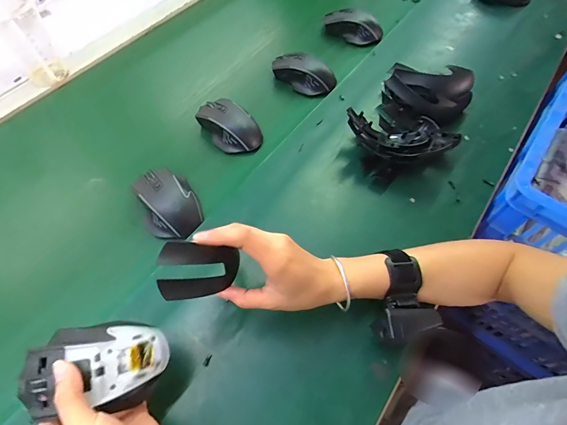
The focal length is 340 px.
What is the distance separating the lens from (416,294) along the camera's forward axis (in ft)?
1.190

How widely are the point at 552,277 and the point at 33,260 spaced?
94.7 cm

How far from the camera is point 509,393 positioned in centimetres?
28.8

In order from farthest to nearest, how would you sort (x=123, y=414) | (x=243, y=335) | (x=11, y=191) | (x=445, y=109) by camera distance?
(x=11, y=191)
(x=445, y=109)
(x=243, y=335)
(x=123, y=414)

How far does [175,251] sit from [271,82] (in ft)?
1.345

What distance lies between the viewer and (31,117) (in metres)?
0.697

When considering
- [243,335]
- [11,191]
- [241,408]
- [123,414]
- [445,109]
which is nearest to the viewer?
[123,414]

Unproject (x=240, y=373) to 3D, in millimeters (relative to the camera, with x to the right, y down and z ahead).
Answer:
(-46, 173, 361)

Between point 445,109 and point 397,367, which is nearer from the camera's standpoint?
point 397,367

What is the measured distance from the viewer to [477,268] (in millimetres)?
366

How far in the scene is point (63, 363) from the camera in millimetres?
271

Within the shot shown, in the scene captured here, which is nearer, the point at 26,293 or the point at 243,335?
the point at 243,335

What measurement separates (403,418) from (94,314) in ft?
2.515

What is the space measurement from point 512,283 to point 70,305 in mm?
916

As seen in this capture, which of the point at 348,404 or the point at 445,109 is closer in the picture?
the point at 348,404

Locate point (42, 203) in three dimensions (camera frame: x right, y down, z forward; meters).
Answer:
(-0.557, -0.021, 0.780)

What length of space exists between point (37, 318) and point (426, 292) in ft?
2.809

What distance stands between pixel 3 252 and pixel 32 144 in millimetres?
246

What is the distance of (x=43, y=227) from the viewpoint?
30.77 inches

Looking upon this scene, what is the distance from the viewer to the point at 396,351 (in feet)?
1.199

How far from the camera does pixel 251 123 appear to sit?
1.724ft

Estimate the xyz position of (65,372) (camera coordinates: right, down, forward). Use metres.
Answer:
(-0.172, 0.127, 0.267)

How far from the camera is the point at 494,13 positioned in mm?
724
